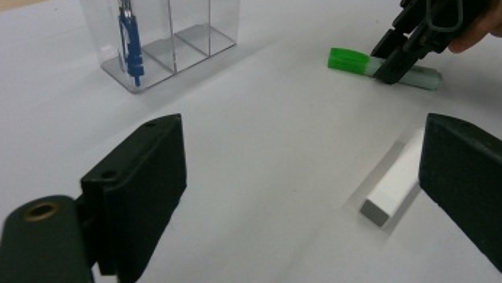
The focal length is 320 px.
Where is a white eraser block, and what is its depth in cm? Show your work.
Pixel: (386, 198)
Opposite edges: (389, 169), (412, 186)
Span in the image = √((412 - 389)² + (186 - 169)²) = 29 px
Physical span ≈ 1.8 cm
Depth = focal length × physical span / span in the image = 320 × 1.8 / 29 = 19.9 cm
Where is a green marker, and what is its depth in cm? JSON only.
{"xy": [347, 61], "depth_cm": 33.1}
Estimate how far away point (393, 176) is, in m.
0.215
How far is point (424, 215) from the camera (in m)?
0.220
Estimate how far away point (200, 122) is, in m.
0.255
